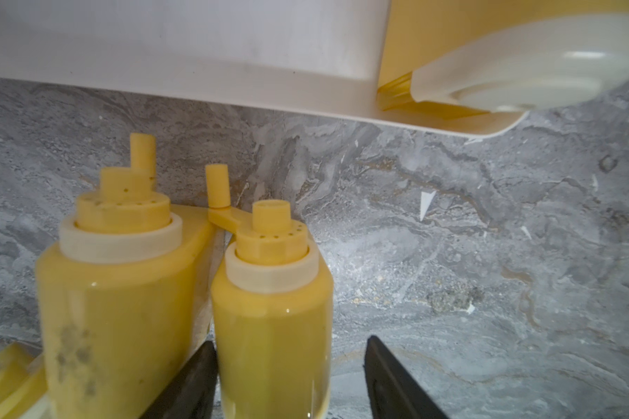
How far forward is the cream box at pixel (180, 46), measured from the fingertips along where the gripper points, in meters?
~0.082 m

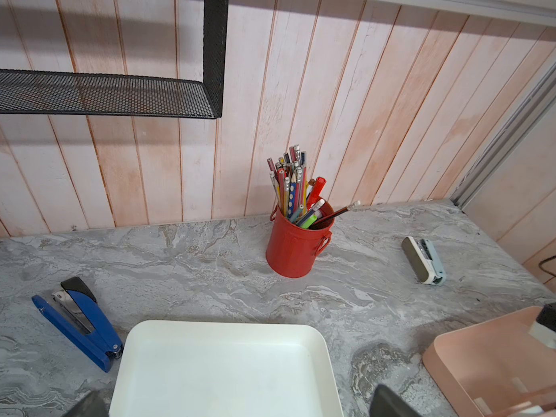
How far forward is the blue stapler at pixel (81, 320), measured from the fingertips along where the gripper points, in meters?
~0.225 m

